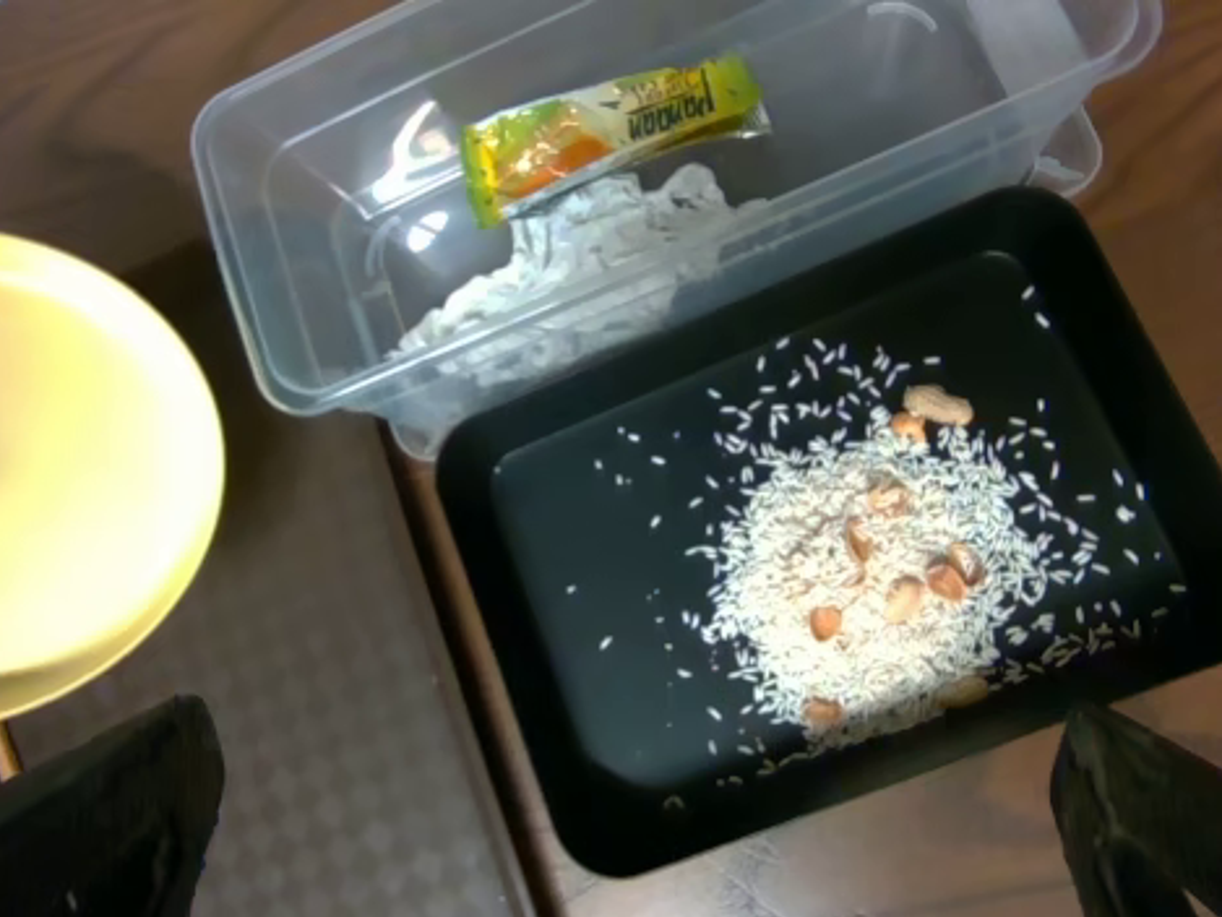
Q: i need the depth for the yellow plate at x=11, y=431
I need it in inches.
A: 13.9 in
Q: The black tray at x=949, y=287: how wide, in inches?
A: 10.9 in
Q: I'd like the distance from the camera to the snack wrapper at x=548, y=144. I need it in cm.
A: 36.6 cm
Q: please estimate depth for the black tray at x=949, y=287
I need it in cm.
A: 35.9 cm
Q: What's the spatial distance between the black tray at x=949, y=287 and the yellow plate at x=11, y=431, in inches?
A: 15.8 in
